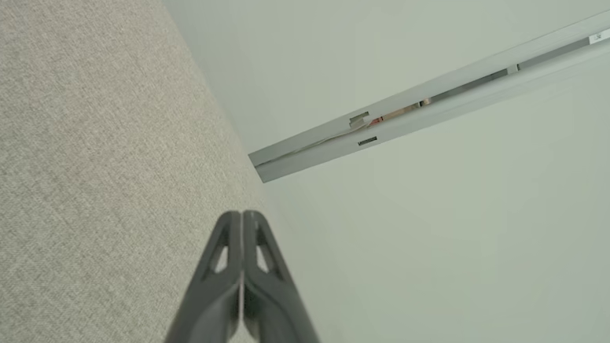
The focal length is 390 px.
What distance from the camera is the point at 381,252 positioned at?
2.938 ft

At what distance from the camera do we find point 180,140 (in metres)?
0.30

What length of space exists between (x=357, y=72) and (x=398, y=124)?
0.420 feet

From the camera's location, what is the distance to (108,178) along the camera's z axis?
20.5 cm

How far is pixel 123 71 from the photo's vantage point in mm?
257

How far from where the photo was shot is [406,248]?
0.89 m

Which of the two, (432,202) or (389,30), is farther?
(432,202)

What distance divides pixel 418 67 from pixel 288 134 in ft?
0.81

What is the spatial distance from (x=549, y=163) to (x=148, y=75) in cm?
76.8

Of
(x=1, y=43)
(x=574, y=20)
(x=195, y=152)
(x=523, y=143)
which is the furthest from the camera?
(x=523, y=143)

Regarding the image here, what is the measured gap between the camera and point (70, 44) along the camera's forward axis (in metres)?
0.21

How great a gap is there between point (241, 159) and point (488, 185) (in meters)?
0.58

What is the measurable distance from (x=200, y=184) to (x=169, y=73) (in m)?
0.10

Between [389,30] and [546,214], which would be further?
[546,214]

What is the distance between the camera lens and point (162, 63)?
31.8 cm

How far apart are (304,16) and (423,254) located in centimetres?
57.2

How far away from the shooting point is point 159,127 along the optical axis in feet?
0.90

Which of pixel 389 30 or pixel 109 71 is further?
pixel 389 30

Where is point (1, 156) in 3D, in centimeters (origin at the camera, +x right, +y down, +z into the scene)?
(-13.4, -0.8, 14.8)

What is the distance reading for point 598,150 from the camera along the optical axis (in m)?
0.78

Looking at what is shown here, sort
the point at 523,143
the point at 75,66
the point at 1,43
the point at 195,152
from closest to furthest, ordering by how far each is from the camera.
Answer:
the point at 1,43
the point at 75,66
the point at 195,152
the point at 523,143

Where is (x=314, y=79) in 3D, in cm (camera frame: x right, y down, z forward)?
(1.7, -16.3, 70.4)

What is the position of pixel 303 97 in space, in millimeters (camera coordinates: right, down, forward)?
(-2, -136, 719)
